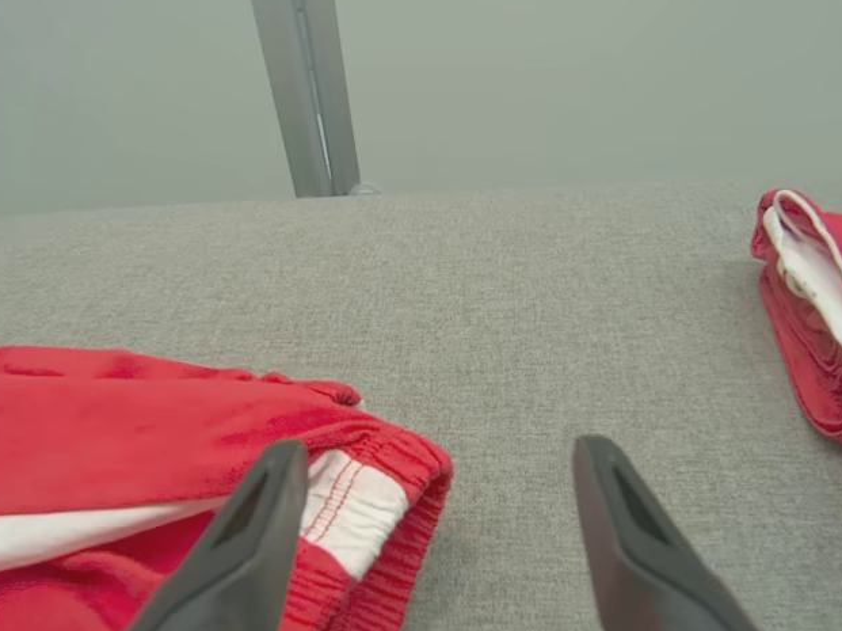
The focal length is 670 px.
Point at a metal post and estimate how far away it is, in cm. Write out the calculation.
Location: (300, 56)
Edge pixels: (264, 60), (342, 49)
Apparent size = √((342 - 264)² + (60 - 49)²) = 79 px
Physical size ≈ 7.2 cm
Distance from the camera = focal length · physical size / apparent size = 670 · 7.2 / 79 = 61.1 cm
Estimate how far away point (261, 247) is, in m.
0.34
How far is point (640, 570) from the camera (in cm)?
8.3
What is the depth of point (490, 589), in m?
0.18
